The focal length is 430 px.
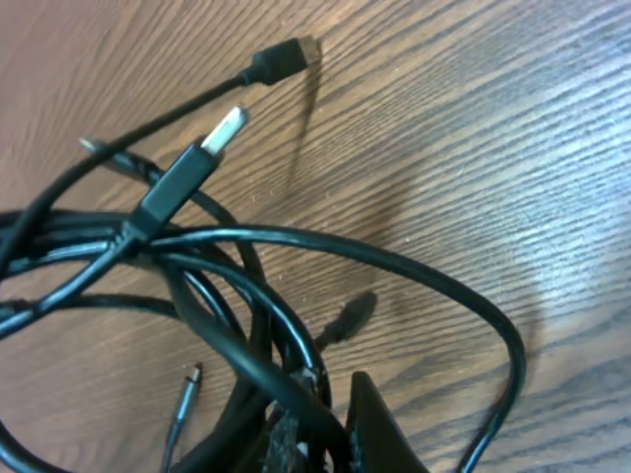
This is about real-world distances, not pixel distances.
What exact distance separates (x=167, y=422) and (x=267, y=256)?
128 mm

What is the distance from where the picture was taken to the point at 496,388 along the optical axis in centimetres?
15.0

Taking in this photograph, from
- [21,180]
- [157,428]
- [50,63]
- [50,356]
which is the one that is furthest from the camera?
[21,180]

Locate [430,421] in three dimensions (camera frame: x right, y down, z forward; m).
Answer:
(0.045, 0.072, 0.164)

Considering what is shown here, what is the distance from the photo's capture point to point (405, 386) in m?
0.171

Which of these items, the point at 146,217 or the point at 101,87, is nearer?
the point at 146,217

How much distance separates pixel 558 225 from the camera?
0.140 metres

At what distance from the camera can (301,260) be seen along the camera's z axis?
0.206 m

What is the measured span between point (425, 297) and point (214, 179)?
139mm

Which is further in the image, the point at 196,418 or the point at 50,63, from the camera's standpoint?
the point at 50,63

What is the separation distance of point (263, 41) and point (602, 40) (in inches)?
6.25

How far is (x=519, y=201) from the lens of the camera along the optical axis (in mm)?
148

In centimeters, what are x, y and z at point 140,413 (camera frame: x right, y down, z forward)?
(-11.1, 11.3, 28.0)

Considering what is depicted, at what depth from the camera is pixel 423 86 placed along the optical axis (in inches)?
6.76

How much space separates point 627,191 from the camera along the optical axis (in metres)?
0.128

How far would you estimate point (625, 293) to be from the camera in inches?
5.02

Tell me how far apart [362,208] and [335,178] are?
0.067ft

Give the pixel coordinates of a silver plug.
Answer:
[220,130]
